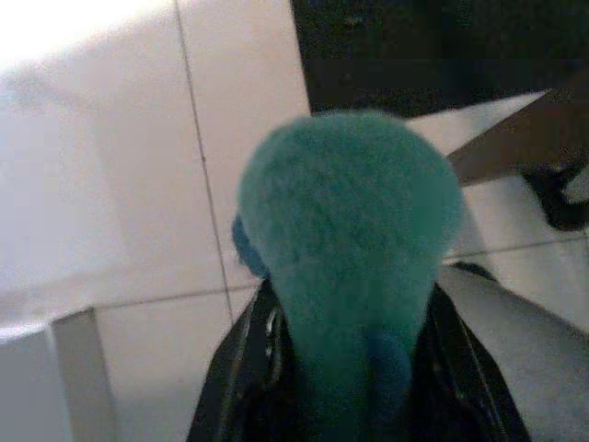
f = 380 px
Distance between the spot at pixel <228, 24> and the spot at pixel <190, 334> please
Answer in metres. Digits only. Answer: 0.522
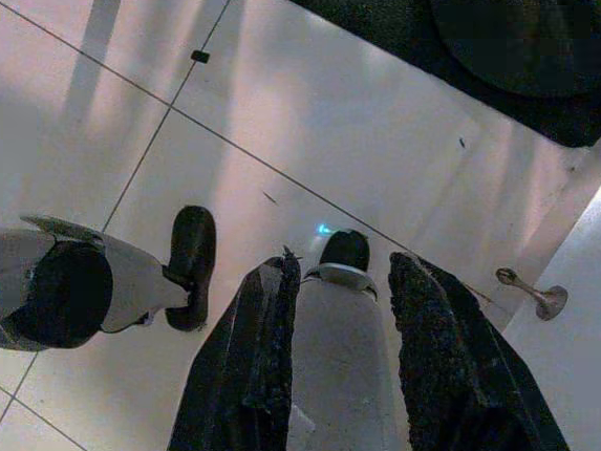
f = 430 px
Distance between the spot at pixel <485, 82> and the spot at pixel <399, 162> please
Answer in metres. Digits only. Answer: 0.168
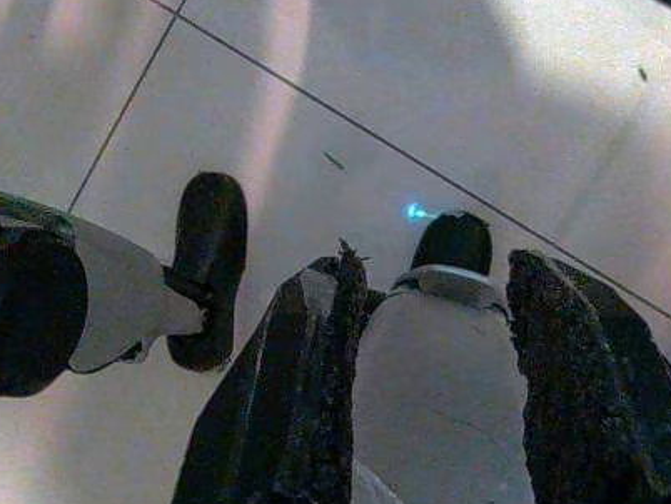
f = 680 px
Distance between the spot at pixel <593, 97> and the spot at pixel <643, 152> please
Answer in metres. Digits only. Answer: 0.068
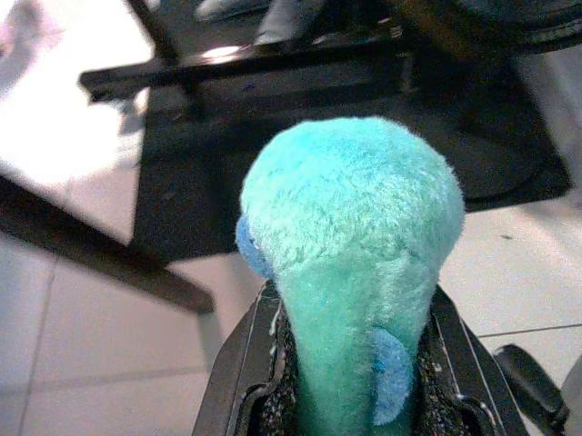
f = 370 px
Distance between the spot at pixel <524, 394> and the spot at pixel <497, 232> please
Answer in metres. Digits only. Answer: 0.281
